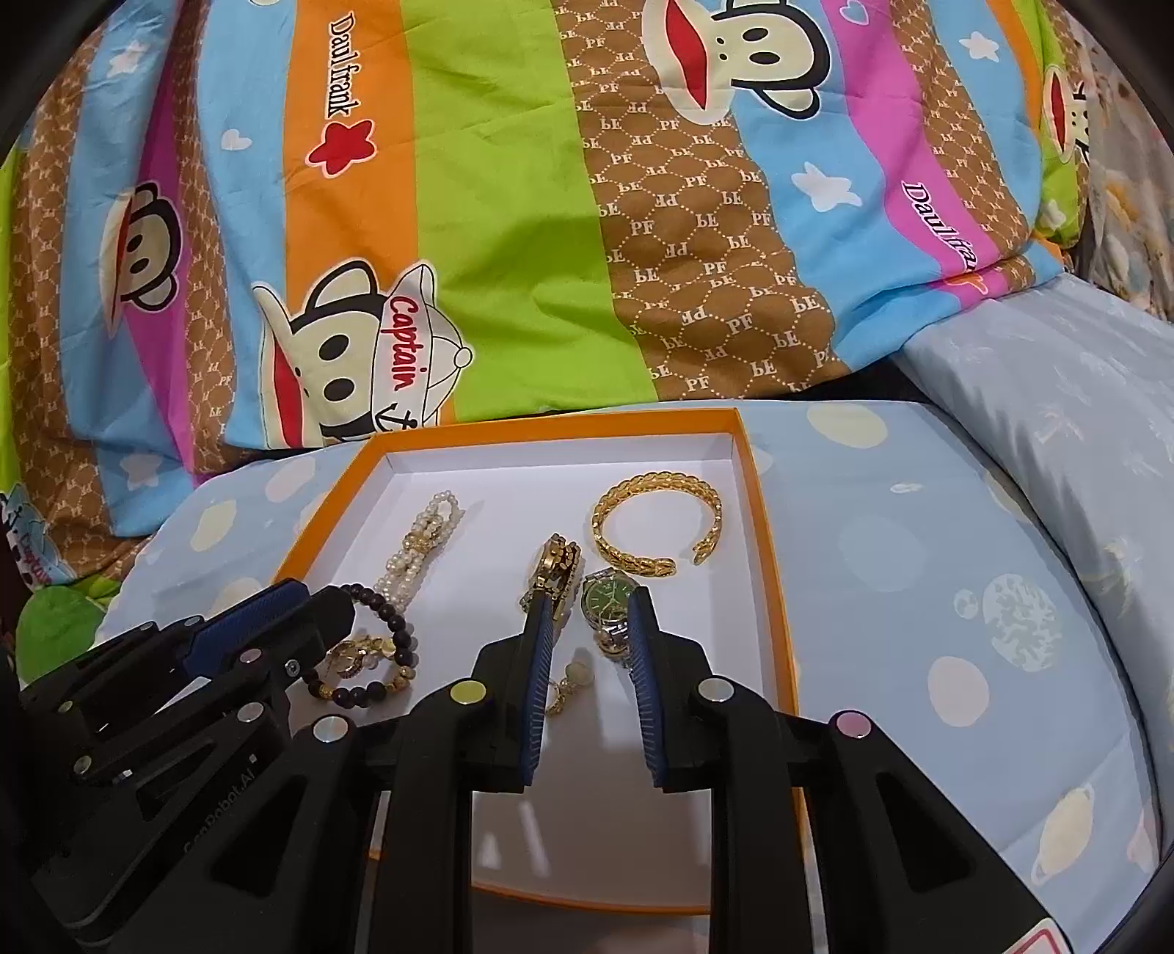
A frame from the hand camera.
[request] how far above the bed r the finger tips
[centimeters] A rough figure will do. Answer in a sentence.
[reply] I'd estimate 4 cm.
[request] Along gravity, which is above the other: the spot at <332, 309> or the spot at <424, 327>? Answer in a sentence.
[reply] The spot at <332, 309> is higher.
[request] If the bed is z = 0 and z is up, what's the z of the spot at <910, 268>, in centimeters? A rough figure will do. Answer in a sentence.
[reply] Its height is 7 cm.
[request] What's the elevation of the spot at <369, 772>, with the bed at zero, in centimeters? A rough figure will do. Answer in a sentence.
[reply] It's 8 cm up.
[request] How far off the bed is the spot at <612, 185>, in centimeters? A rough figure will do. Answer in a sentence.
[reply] Its height is 13 cm.
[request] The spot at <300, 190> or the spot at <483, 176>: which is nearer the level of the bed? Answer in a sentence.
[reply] The spot at <483, 176> is lower.
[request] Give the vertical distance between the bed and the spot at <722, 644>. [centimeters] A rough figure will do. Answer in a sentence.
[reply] It's 0 cm up.
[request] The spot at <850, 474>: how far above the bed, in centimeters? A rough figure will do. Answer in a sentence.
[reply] Its height is 0 cm.
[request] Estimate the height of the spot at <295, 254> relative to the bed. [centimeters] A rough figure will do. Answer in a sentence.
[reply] Its height is 15 cm.
